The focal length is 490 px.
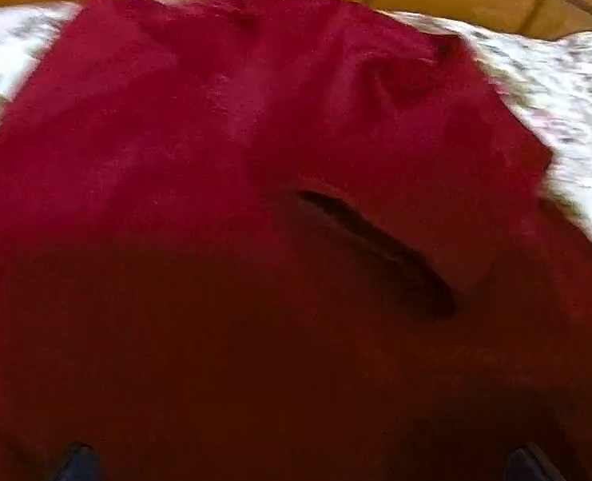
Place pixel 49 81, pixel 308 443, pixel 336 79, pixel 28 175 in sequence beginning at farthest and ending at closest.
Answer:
pixel 336 79 → pixel 49 81 → pixel 28 175 → pixel 308 443

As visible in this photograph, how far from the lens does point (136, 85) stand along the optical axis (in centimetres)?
24.0

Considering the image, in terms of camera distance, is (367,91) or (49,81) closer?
(49,81)

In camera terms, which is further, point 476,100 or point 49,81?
point 476,100

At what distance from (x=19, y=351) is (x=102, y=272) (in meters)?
0.041

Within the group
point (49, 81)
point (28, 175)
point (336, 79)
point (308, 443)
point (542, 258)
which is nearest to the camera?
point (308, 443)

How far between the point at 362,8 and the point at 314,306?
0.372 m

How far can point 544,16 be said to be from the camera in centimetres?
83.0

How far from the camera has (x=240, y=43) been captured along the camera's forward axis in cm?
32.7

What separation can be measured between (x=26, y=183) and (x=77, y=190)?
0.073ft

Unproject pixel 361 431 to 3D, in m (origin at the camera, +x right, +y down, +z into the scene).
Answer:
(0.022, 0.062, 0.152)

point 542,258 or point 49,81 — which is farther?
point 542,258

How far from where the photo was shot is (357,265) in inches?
8.51

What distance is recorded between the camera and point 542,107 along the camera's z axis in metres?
0.576

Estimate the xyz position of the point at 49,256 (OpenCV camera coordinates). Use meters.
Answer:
(-0.087, 0.003, 0.160)

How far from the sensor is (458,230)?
239 millimetres

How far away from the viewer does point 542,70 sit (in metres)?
0.707

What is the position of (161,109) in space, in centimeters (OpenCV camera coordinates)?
(-6.6, -6.6, 23.2)

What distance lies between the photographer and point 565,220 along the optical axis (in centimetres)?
32.9

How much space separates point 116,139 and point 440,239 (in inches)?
6.15

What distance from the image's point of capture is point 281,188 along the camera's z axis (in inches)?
9.16

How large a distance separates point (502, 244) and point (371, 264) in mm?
90

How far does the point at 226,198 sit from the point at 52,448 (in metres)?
0.123
